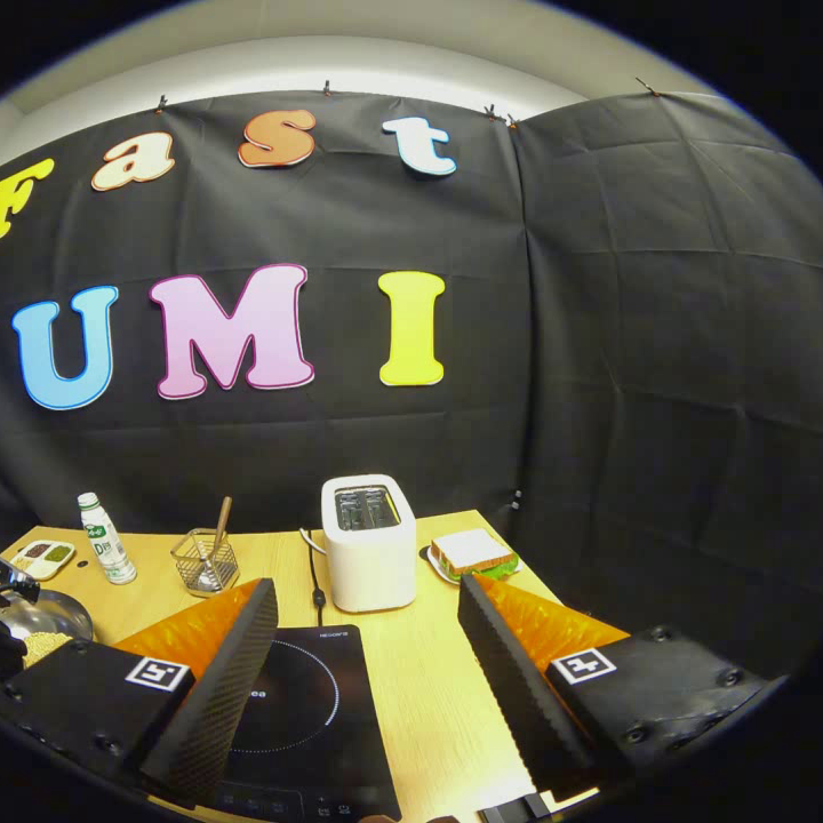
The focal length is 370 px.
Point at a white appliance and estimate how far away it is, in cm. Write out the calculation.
Pixel: (368, 521)
Edge pixels: (326, 547), (416, 537)
Size in the image = √((416 − 326)² + (547 − 537)²) = 91 px
Real size ≈ 11.6 cm
Depth = focal length × real size / size in the image = 370 × 11.6 / 91 = 47.2 cm
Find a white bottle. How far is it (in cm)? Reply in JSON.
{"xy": [100, 527], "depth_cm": 49.1}
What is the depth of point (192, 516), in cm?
84.6
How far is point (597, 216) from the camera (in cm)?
65.3
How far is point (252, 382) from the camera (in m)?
0.818
